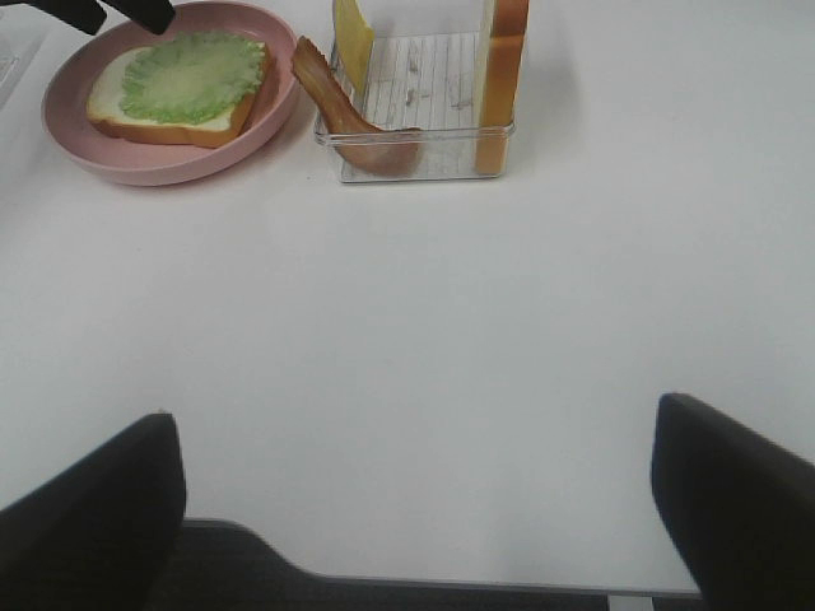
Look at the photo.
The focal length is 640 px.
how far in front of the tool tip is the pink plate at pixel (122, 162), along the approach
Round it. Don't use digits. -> thirty-nine centimetres
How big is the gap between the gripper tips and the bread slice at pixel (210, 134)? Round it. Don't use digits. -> forty centimetres
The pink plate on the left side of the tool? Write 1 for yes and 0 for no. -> 1
